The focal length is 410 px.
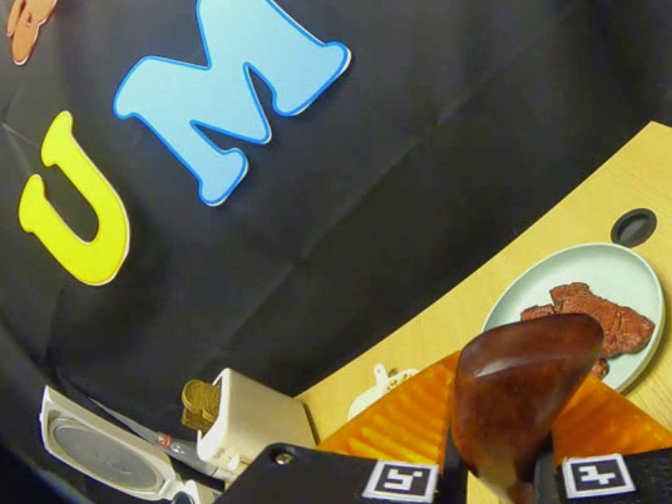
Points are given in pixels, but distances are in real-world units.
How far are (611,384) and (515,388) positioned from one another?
0.876 feet

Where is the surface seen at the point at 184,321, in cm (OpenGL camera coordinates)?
(-33.7, -17.5, -82.0)

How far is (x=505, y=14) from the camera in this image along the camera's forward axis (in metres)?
0.436

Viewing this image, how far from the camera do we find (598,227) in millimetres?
381

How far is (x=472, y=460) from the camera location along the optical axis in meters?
0.087

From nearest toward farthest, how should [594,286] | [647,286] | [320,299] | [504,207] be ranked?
1. [647,286]
2. [594,286]
3. [504,207]
4. [320,299]

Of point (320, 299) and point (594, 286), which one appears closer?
point (594, 286)

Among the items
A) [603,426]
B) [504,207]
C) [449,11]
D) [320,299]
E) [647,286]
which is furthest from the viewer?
[320,299]

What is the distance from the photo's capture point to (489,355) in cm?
7.2

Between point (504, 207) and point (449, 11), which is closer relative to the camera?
point (449, 11)

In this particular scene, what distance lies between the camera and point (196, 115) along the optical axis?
2.017ft

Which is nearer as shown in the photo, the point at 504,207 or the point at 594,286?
the point at 594,286

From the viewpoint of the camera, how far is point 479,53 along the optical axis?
0.477 m

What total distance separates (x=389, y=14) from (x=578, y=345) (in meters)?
0.576

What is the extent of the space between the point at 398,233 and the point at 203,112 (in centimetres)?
39.4

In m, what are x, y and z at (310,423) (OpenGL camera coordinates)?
(-0.071, -0.327, -0.638)

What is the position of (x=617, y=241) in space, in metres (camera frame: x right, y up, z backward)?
(0.284, 0.004, -0.341)

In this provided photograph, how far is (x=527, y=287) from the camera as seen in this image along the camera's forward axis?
397 millimetres

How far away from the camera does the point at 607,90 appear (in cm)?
44.8

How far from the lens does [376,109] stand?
55.5 centimetres

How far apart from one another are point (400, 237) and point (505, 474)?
0.570 meters

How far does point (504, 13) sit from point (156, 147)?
622mm

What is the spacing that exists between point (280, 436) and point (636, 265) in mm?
519
